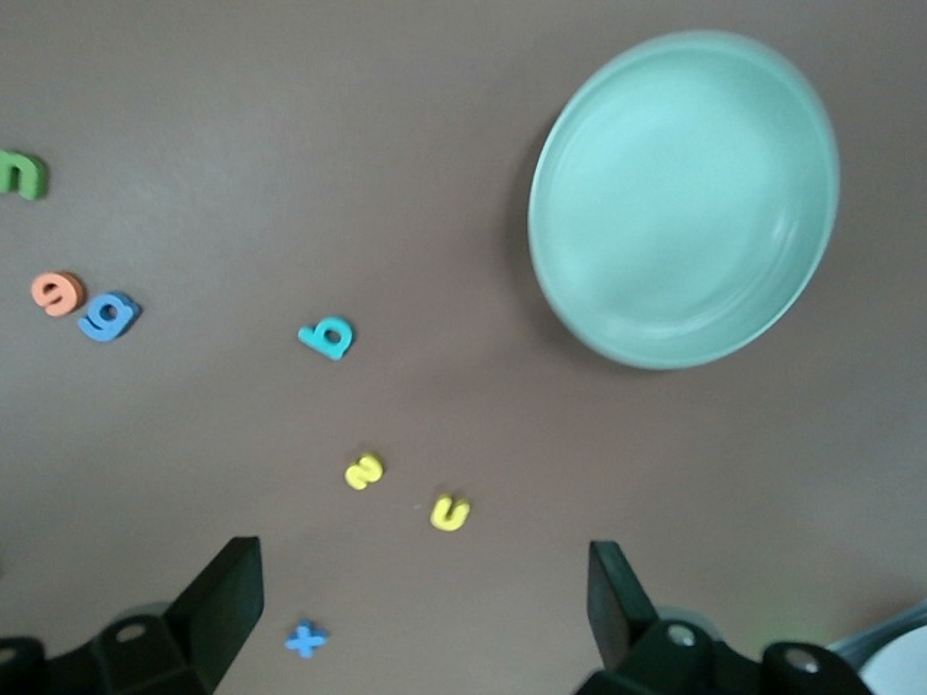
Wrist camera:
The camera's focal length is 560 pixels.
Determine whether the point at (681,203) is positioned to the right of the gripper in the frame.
yep

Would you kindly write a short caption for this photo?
A robot gripper hovers over a surface with scattered toy letters and a round dish.

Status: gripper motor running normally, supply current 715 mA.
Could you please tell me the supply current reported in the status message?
The reported supply current is 715 mA.

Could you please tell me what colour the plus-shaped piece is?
The plus-shaped piece is blue.

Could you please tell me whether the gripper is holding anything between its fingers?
No, the gripper's fingers are open and not holding anything.

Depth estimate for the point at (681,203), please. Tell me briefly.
It's roughly 36.7 centimetres from the lens.

